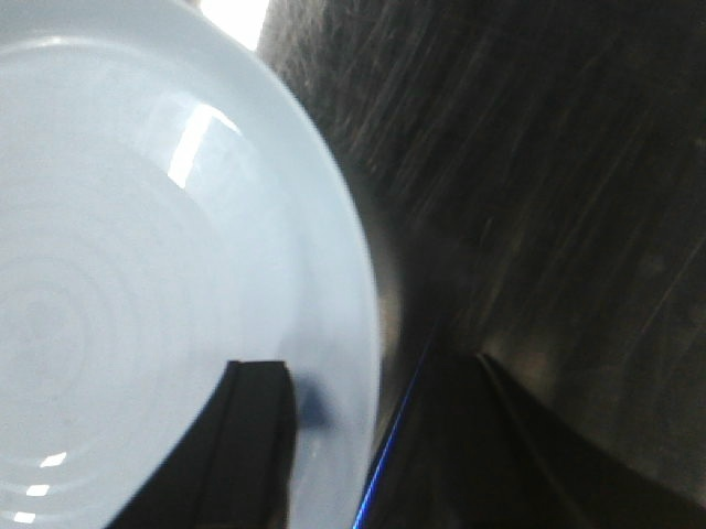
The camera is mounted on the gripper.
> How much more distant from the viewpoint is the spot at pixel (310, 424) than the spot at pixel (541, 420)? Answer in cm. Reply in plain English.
The distance from the camera to the spot at pixel (310, 424) exceeds that to the spot at pixel (541, 420) by 4.5 cm.
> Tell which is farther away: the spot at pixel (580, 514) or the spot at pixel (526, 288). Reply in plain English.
Of the two, the spot at pixel (580, 514) and the spot at pixel (526, 288), the farther is the spot at pixel (526, 288).
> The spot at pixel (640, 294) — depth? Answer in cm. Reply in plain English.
The spot at pixel (640, 294) lies at roughly 13.0 cm from the camera.
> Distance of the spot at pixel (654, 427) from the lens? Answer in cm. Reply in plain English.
From where the picture was taken, the spot at pixel (654, 427) is about 12.6 cm away.
